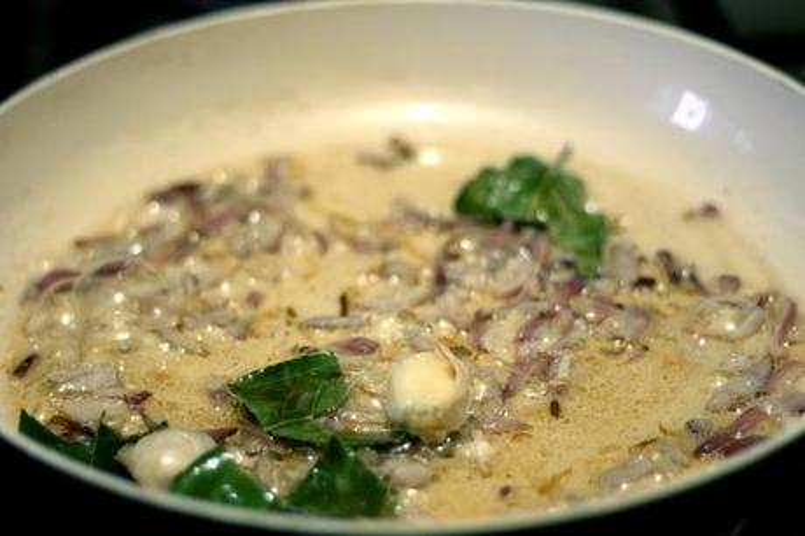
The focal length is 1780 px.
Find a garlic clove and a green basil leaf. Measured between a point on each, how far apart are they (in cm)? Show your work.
Garlic clove: at (163, 456), depth ≈ 44.6 cm
Green basil leaf: at (303, 402), depth ≈ 47.5 cm
Difference across the image ≈ 3.5 cm
Depth difference = 47.5 - 44.6 = 2.9 cm
Distance = √(difference across the image² + depth difference²) = √(3.5² + 2.9²) = 4.5 cm
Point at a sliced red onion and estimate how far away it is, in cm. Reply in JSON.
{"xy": [730, 433], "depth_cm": 47.0}
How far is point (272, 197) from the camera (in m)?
0.589
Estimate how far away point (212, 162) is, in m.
0.613
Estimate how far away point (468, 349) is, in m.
0.509
